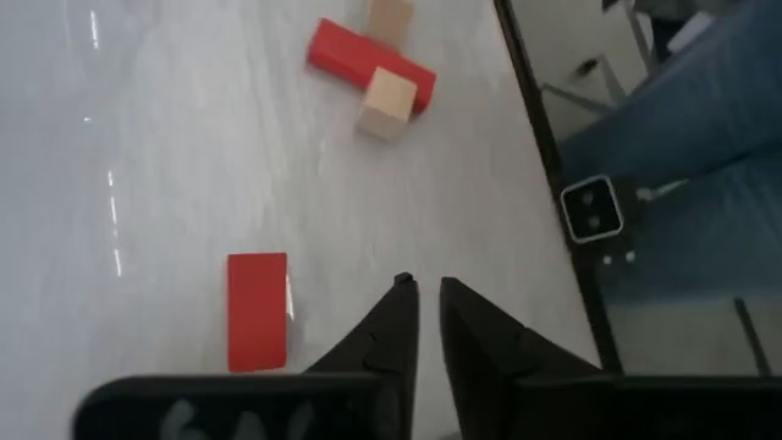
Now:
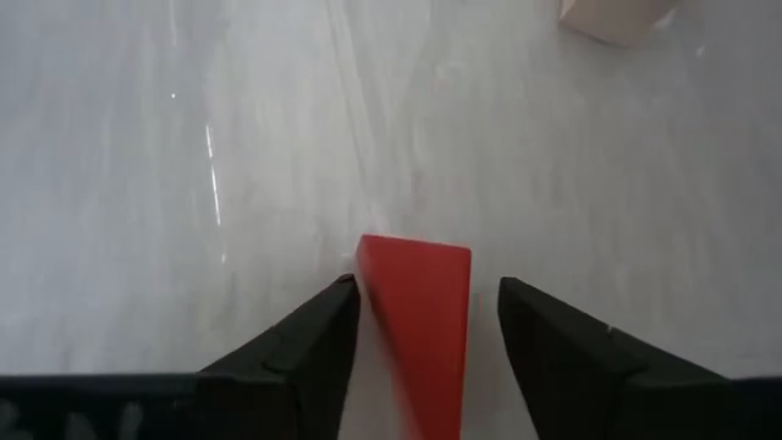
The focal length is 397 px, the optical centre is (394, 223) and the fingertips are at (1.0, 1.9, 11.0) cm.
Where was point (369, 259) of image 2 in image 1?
[233, 271]
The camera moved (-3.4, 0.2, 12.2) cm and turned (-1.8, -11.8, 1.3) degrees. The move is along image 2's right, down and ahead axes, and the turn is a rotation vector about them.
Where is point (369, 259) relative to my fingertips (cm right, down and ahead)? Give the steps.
In image 1: (233, 271)
Lens distortion: small
With the camera's turn undone = (233, 271) rotated by (1.8, 11.8, -1.3) degrees = (323, 258)
Disparity in x = 323 − 369 = -46 px
Pixels from centre = 323 − 394 = -71 px
Depth = (focal length × move right − pixels from centre × move ahead) ÷ disparity = (397 × (-3.4) − (-71) × 12.2) ÷ (-46) = (-1349.8 − (-866.2)) ÷ (-46) = -483.6 ÷ (-46) = 10.5 cm
Right of the camera = (x − centre x) × depth ÷ focal length = (369 − 394) × 10.5 ÷ 397 = -0.7 cm
Down from the camera = (y − centre y) × depth ÷ focal length = (259 − 223) × 10.5 ÷ 397 = 1.0 cm
From the fingertips = (right, down, depth) − fingertips = (-0.7, 1.0, 10.5) − (1.0, 1.9, 11.0) = (-1.7, -0.9, -0.5) cm
Between the fingers? maybe
